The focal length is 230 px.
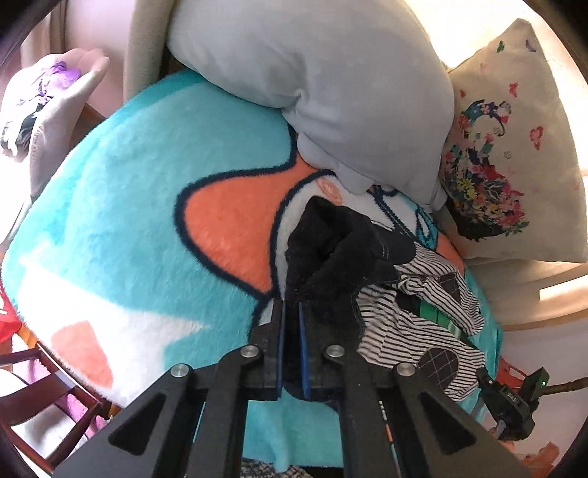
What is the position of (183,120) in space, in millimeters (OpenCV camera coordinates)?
(-105, -121, 174)

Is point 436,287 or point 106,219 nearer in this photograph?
point 106,219

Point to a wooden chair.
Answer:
[44,397]

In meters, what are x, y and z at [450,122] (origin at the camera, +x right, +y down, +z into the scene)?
(0.173, -0.137, 0.175)

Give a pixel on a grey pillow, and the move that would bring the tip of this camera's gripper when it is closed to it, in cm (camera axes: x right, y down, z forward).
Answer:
(312, 81), offset (1.9, -18.5, 3.3)

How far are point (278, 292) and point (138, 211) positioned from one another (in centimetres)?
13.1

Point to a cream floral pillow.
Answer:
(507, 154)

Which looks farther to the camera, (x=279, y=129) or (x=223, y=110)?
(x=279, y=129)

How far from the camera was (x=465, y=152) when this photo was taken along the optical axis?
0.197 metres

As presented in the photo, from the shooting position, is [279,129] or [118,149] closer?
[118,149]

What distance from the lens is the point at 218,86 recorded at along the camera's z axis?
0.638 feet

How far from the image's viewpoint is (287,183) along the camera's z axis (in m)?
0.217

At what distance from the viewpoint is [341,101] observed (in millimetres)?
170

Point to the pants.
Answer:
(415,320)

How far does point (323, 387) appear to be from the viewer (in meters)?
0.064

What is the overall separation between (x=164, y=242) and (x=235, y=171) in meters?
0.089

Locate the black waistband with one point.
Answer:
[338, 254]

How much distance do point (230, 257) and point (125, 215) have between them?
9.2 centimetres

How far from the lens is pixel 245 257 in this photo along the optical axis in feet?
0.580

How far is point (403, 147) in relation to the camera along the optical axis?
199 mm

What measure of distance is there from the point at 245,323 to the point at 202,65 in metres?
0.258

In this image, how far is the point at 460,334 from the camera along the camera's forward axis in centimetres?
30.5
